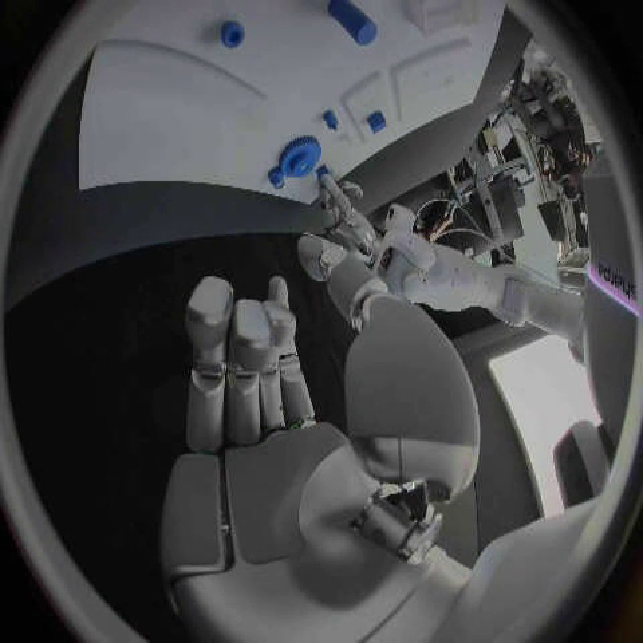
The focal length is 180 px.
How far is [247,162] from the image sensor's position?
18.4 cm

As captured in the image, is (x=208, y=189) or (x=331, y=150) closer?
(x=208, y=189)

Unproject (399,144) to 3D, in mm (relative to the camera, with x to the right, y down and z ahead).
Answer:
(173, -292, 281)

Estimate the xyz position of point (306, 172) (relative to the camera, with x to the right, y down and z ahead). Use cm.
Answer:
(-1.5, -17.3, 23.0)

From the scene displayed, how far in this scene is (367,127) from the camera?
0.209m

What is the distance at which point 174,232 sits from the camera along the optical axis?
0.214m

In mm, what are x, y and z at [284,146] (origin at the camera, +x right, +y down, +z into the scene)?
(-41, -179, 190)

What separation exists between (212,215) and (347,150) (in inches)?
9.43

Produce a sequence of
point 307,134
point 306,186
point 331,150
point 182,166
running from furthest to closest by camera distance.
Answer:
point 306,186, point 331,150, point 307,134, point 182,166

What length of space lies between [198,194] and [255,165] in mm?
81

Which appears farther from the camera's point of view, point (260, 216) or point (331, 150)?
point (260, 216)

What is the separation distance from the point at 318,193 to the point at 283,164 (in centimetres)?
17.5

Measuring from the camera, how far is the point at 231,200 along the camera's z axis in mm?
239

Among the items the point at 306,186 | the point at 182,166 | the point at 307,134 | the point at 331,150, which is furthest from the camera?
the point at 306,186

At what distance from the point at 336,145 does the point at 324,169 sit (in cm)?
4.7

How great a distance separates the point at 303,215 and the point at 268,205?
151 millimetres

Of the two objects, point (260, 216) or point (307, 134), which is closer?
point (307, 134)

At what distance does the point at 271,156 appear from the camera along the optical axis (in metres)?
0.194

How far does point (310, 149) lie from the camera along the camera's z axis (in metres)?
0.199

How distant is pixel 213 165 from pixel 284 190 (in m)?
0.152

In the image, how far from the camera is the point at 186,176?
0.147 metres

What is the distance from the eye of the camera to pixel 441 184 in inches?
40.56

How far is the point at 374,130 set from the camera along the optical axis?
0.184 metres
